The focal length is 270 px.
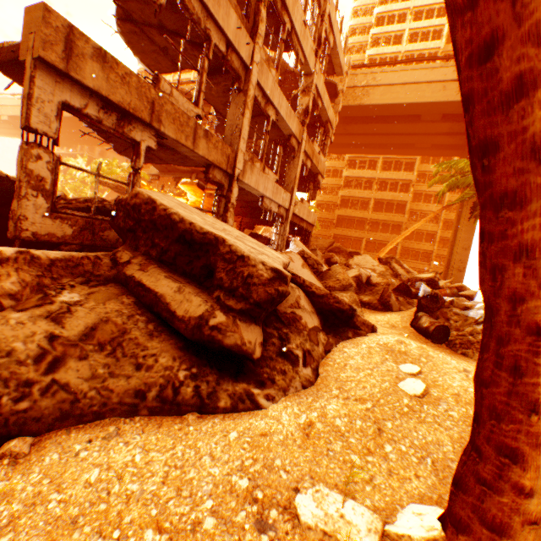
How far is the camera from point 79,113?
4176mm

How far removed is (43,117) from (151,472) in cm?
462

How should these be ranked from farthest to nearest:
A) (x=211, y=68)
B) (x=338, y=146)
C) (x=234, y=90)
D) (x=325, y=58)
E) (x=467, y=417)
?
(x=338, y=146)
(x=325, y=58)
(x=211, y=68)
(x=234, y=90)
(x=467, y=417)

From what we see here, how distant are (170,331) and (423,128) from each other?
32047 millimetres

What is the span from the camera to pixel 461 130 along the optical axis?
84.8 feet

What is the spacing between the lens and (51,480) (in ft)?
6.54

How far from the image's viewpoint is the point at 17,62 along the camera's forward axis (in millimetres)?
4367

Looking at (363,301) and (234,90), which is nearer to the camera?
(234,90)

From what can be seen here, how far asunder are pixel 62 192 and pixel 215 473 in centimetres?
942

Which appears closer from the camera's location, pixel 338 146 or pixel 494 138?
pixel 494 138

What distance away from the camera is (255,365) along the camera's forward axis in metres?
3.37

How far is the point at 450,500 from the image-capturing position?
1.59 metres

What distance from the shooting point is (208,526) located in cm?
171

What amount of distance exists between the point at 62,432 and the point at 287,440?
1992 millimetres

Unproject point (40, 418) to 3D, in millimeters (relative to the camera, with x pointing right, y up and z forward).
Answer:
(-1970, -1274, 2322)

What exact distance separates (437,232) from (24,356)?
4834 centimetres

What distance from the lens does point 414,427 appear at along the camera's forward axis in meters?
2.76

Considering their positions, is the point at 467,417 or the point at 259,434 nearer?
the point at 259,434

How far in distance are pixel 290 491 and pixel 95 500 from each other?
1365mm

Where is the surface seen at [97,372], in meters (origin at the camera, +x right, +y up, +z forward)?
(-1.72, -1.01, 2.69)

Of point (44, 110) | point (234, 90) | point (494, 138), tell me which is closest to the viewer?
point (494, 138)

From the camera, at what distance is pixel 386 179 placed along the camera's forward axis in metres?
39.8

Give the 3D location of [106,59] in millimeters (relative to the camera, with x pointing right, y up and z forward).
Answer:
(-2576, 3305, 4238)
